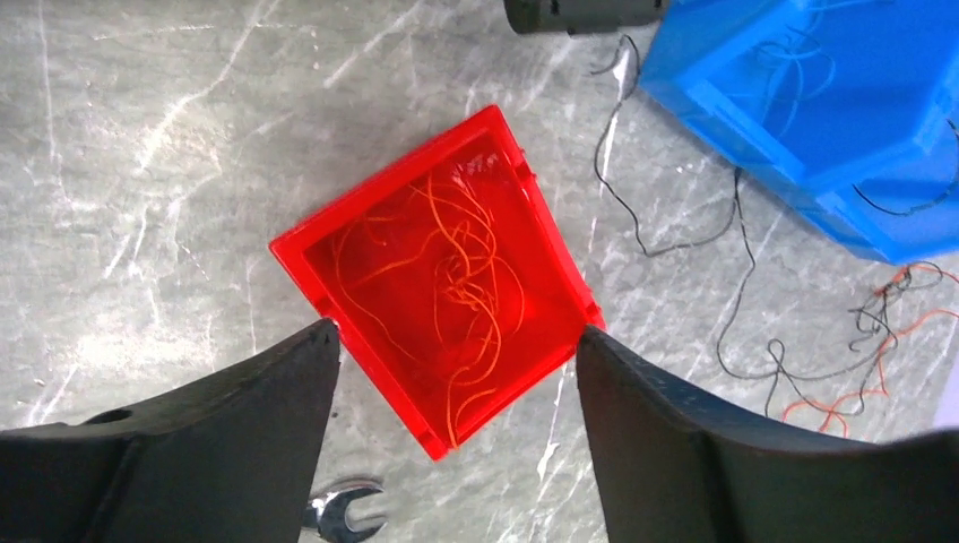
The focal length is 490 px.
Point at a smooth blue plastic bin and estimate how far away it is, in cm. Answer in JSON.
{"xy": [810, 84], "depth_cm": 36.7}
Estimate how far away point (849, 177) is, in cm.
33.3
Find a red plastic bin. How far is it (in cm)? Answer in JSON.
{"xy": [428, 260], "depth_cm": 31.1}
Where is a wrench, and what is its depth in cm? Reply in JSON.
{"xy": [325, 517], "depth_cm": 32.1}
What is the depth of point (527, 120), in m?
0.317
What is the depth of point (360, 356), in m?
0.228
